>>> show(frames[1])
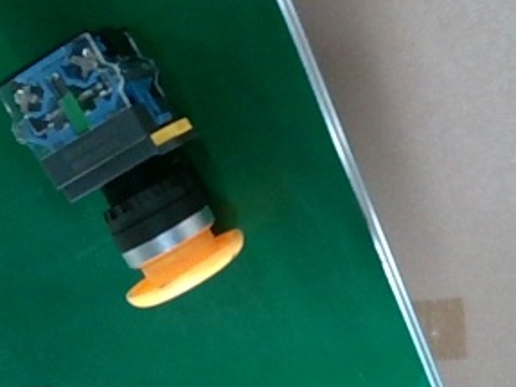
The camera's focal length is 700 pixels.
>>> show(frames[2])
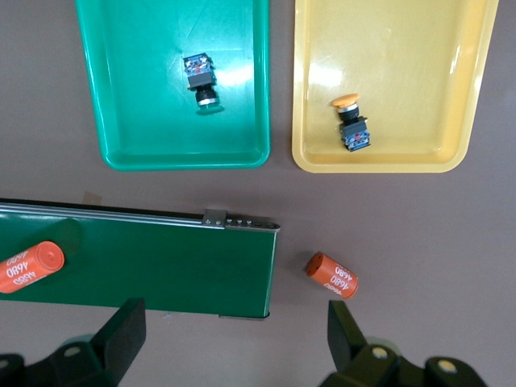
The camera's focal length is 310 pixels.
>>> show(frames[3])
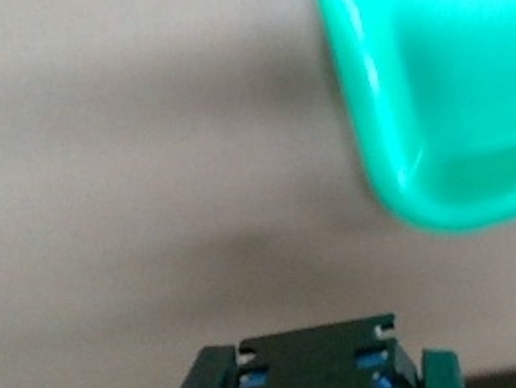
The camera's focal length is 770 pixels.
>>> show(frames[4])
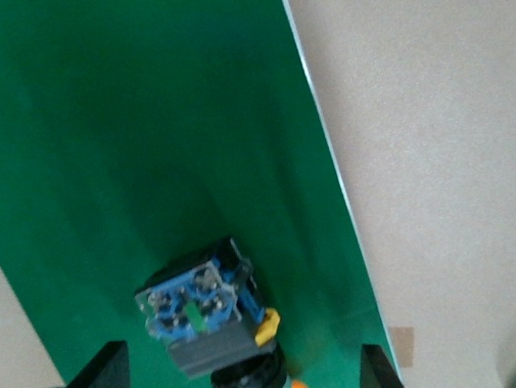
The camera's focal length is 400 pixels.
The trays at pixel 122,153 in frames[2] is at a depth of 483 millimetres.
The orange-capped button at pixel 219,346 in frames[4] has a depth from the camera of 141 millimetres.
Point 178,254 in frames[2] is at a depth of 465 millimetres.
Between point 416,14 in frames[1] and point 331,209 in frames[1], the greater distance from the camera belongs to point 416,14 in frames[1].
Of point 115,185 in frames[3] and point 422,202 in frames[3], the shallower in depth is point 422,202 in frames[3].
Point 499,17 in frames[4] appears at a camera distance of 184 millimetres.
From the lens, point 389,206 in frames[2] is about 519 millimetres away.
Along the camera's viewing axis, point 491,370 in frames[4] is 228 millimetres out.
